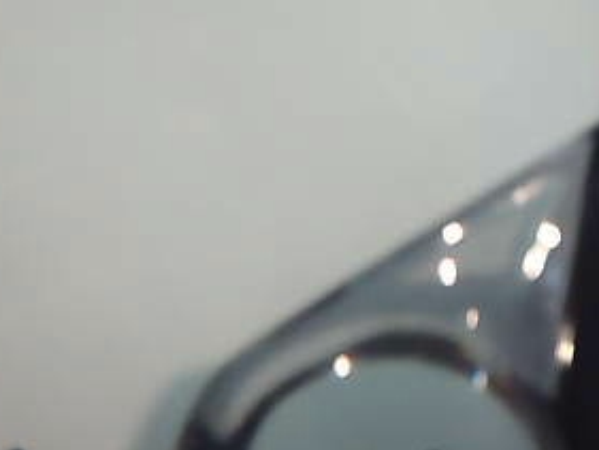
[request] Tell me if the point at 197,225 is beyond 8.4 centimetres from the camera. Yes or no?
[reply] Yes.
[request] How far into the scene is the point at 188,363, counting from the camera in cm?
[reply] Approx. 17 centimetres.
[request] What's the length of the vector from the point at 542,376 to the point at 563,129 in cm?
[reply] Approx. 5 centimetres.
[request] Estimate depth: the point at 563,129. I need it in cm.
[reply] Approx. 19 centimetres.
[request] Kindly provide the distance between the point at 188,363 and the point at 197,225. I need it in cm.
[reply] Approx. 3 centimetres.
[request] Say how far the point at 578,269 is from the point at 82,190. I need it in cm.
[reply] Approx. 10 centimetres.
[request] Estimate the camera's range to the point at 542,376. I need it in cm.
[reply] Approx. 16 centimetres.
